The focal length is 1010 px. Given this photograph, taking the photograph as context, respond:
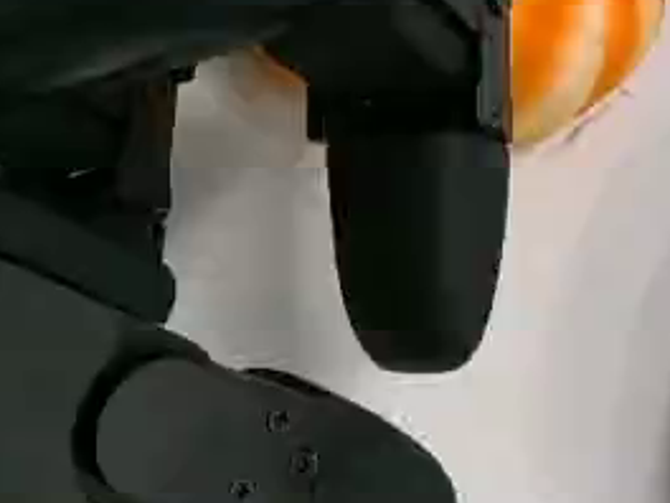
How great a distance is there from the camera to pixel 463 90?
5.22 inches

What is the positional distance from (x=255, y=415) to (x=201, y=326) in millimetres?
81

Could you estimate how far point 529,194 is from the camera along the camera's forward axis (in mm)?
217

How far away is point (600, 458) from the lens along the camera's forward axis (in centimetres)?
20.7

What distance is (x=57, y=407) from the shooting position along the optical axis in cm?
9.1

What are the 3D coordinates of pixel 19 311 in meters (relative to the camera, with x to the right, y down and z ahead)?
(-0.028, 0.005, 0.089)

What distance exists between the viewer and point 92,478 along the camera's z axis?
9.3cm

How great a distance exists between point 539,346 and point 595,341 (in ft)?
0.05

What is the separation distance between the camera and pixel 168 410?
3.78 inches

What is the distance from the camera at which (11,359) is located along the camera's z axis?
0.290 ft

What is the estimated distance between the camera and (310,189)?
198mm

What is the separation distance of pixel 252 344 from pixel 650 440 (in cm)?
9.0

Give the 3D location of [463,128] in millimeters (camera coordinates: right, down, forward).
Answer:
(17, -16, 134)

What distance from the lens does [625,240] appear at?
22.4 cm

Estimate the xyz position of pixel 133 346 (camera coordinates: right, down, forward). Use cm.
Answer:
(-1.9, 0.9, 9.7)
